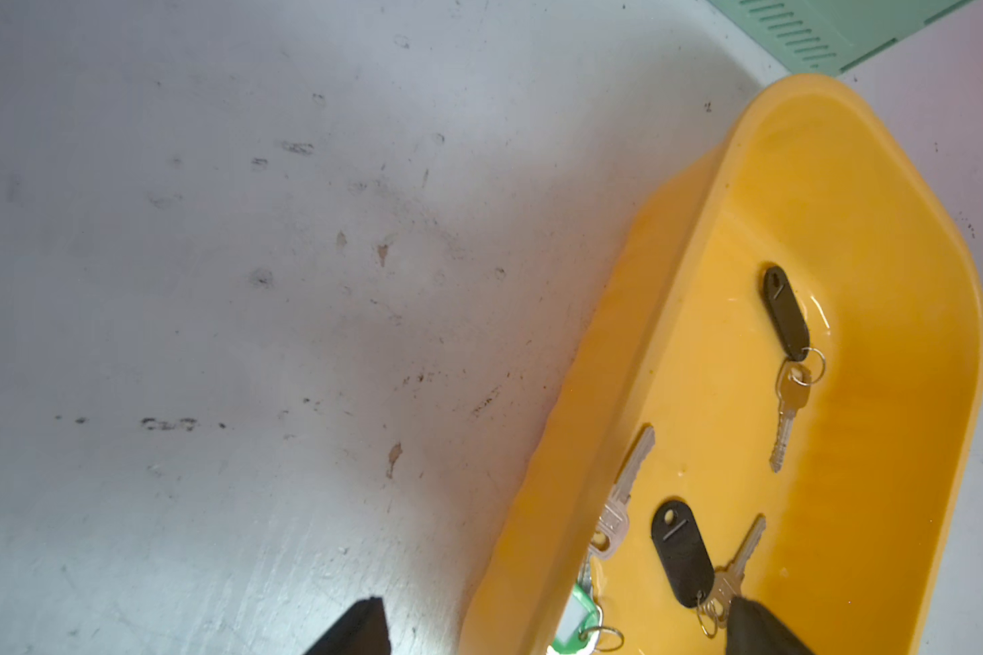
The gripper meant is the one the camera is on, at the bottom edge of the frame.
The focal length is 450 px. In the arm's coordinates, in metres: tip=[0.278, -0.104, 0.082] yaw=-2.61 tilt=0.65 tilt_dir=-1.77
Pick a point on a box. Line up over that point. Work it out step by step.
Box: at (883, 466)
Spot straight below the gripper: (460, 526)
Gap right in the picture: about 0.183 m
Gap up in the picture: about 0.011 m
Picture right, in the arm's axes = (cos(yaw), sin(yaw)) = (cos(-2.61), sin(-2.61)) = (-0.862, -0.507)
Picture up, in the arm's axes = (-sin(yaw), cos(yaw)) = (0.507, -0.862)
Move = gap right * picture right + gap up * picture up = 0.183 * (-0.862, -0.507) + 0.011 * (0.507, -0.862) = (-0.152, -0.102) m
Target = tip + move = (0.278, -0.104) + (-0.152, -0.102) = (0.126, -0.206) m
Length of the move = sqrt((-0.152)^2 + (-0.102)^2) = 0.183 m
Lined up to begin with (within 0.02 m)? 0.183 >= 0.02, so no
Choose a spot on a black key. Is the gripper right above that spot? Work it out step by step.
Black key: at (682, 556)
Spot straight below the gripper: (460, 526)
Gap right in the picture: about 0.097 m
Gap up in the picture: about -0.025 m
Picture right, in the arm's axes = (cos(yaw), sin(yaw)) = (cos(-2.61), sin(-2.61)) = (-0.862, -0.507)
Picture up, in the arm's axes = (-sin(yaw), cos(yaw)) = (0.507, -0.862)
Move = gap right * picture right + gap up * picture up = 0.097 * (-0.862, -0.507) + (-0.025) * (0.507, -0.862) = (-0.096, -0.028) m
Target = tip + move = (0.278, -0.104) + (-0.096, -0.028) = (0.182, -0.132) m
Length of the move = sqrt((-0.096)^2 + (-0.028)^2) = 0.100 m
Lined up (within 0.02 m)? 0.100 >= 0.02, so no
